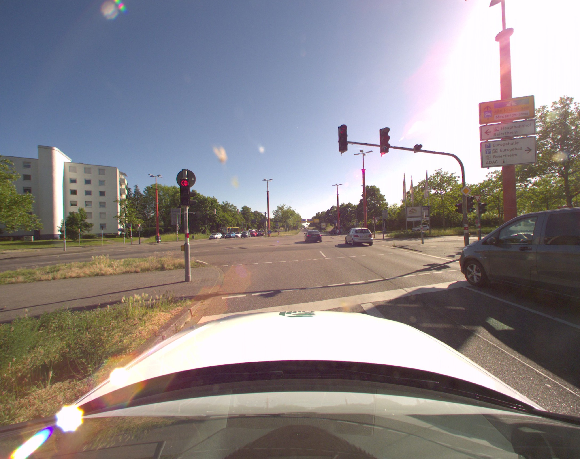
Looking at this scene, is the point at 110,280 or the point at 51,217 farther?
the point at 51,217

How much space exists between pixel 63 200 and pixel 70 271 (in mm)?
63273

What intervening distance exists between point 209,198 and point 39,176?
35385mm

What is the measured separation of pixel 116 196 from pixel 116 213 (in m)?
4.27

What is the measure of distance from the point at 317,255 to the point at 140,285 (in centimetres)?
852

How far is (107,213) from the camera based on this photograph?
2200 inches

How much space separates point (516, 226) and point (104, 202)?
74.2 metres

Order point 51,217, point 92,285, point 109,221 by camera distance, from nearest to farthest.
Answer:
point 92,285 < point 51,217 < point 109,221

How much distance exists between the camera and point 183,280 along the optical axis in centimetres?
690

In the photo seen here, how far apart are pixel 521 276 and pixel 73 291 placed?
11.0 meters

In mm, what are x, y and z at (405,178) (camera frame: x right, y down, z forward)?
(17812, -7744, 34628)

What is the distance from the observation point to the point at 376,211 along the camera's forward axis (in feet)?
214

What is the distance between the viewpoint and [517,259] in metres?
4.57

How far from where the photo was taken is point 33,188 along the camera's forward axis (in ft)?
162

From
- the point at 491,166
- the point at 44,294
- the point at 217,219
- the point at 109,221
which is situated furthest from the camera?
the point at 217,219

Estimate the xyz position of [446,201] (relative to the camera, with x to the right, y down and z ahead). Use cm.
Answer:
(2637, -462, 3765)

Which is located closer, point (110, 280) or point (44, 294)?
point (44, 294)

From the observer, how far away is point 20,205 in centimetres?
3473

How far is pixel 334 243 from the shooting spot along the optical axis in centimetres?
2222

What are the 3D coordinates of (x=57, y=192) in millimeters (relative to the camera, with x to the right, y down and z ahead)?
(-53188, -7878, 48715)

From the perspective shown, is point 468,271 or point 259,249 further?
point 259,249

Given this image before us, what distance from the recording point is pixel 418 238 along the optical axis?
1143 inches

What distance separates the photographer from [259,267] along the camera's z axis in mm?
9218
